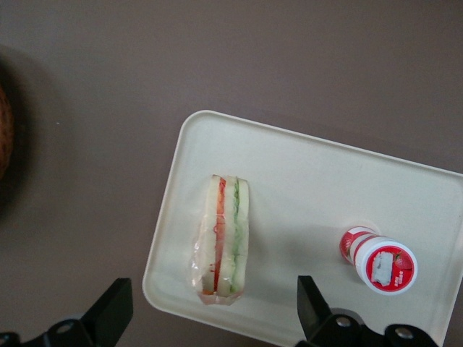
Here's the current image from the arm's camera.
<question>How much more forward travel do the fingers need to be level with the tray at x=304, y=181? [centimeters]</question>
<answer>19.4 centimeters.</answer>
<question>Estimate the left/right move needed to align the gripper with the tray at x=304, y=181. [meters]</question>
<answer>0.102 meters right.</answer>
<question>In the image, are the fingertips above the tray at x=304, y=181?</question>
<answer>No.</answer>
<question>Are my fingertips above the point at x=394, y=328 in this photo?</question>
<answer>Yes.</answer>
